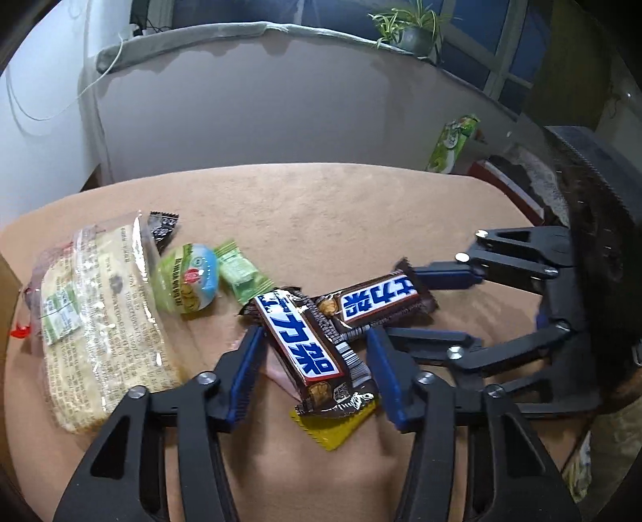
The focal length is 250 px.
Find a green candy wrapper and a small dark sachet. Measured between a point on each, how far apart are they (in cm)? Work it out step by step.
Green candy wrapper: pixel (241, 277), depth: about 14.3 cm
Small dark sachet: pixel (163, 228), depth: about 15.1 cm
Offset across the image: about 7.3 cm
Depth offset = 15.1 - 14.3 = 0.8 cm
Distance = sqrt(offset across the image^2 + depth offset^2) = sqrt(7.3^2 + 0.8^2) = 7.3 cm
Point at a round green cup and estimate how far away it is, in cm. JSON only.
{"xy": [188, 283], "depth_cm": 11.8}
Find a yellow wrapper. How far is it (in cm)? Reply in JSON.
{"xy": [333, 430], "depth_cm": 9.7}
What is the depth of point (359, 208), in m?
0.217
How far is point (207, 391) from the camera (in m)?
0.070
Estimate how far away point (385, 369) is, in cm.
8.6
